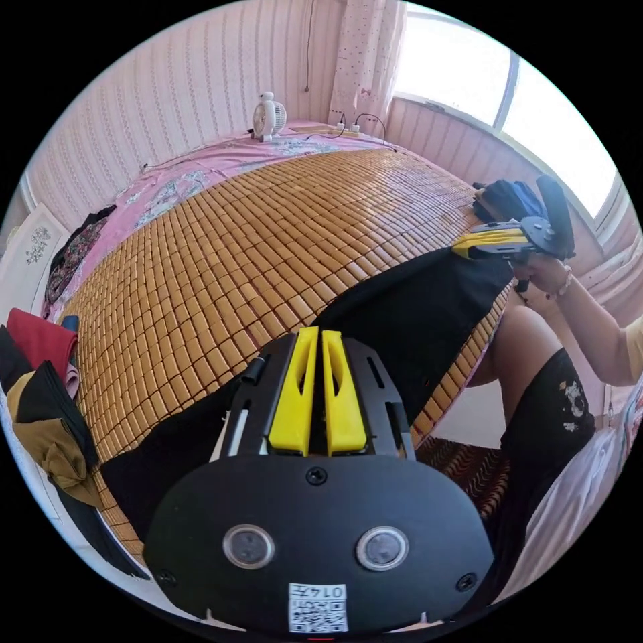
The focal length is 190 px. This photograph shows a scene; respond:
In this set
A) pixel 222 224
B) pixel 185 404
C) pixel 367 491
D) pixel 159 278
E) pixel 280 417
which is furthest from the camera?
pixel 222 224

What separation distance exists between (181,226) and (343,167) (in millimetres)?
564

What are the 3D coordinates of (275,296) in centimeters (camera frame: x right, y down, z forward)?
(-7.5, -4.8, 28.9)

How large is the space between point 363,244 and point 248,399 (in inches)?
13.90

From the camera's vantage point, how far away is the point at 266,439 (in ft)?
0.198

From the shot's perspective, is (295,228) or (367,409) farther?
(295,228)

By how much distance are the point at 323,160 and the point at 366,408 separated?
0.824 metres

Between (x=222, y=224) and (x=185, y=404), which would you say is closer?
(x=185, y=404)

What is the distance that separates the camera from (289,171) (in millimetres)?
492

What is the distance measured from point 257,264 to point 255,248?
0.048 metres

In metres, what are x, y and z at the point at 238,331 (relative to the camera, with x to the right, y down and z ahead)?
(-0.124, 0.007, 0.260)

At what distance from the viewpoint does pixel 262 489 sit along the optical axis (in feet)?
0.132

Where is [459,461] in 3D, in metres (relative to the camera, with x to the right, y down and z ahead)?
(0.337, 0.333, 0.314)

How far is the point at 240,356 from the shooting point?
0.243m

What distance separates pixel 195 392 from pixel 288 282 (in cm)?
22.1

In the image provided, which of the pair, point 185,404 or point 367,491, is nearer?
point 367,491

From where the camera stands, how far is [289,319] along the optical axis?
27.2 cm

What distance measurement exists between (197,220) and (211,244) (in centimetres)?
14.0

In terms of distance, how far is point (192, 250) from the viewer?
33.0 centimetres

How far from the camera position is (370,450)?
0.058m

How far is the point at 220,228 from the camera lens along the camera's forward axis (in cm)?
36.3

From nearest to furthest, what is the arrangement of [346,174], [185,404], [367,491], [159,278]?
1. [367,491]
2. [185,404]
3. [159,278]
4. [346,174]

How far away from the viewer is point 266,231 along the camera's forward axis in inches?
14.13
